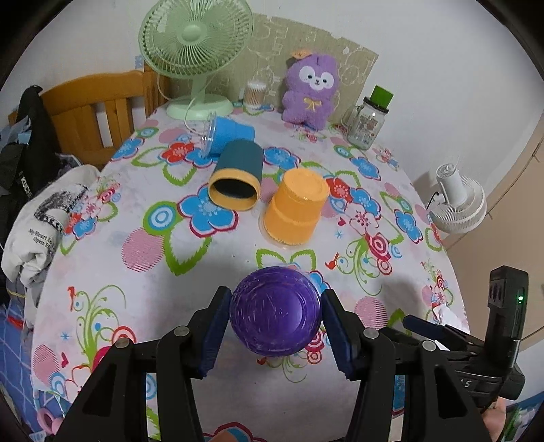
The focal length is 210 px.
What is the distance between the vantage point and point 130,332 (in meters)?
0.157

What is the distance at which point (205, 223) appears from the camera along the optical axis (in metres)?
0.254

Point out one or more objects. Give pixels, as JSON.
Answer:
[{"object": "purple cup", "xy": [275, 310]}]

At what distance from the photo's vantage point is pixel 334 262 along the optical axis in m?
0.265

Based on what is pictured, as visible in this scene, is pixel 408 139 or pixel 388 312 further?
pixel 408 139

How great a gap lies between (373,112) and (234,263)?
0.487m

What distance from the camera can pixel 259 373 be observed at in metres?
0.169

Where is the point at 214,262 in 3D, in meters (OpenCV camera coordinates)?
(-0.066, 0.029, 0.227)

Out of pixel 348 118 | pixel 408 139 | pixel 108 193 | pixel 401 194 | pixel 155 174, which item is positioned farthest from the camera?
pixel 408 139

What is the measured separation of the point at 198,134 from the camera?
36.7 centimetres

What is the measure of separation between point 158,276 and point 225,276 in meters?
0.076

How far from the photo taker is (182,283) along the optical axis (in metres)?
0.204

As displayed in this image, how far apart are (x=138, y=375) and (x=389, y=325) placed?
0.276 metres

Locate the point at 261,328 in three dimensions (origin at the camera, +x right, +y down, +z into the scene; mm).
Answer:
(-6, 46, 97)

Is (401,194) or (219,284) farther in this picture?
(401,194)

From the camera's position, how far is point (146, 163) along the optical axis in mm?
292

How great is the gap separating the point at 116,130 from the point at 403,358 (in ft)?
2.727

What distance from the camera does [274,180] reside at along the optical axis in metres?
0.330
